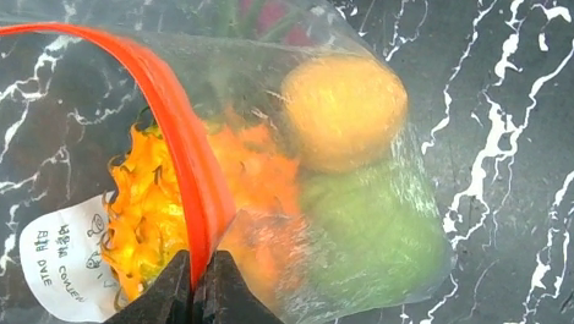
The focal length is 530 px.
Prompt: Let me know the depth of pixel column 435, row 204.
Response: 36.8 centimeters

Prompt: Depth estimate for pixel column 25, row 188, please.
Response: 39.0 centimeters

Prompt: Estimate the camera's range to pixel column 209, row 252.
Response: 13.8 centimeters

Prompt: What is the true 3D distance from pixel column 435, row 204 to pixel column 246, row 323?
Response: 29.7 centimeters

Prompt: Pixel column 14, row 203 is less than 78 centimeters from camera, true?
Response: yes

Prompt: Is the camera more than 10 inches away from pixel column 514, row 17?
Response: yes

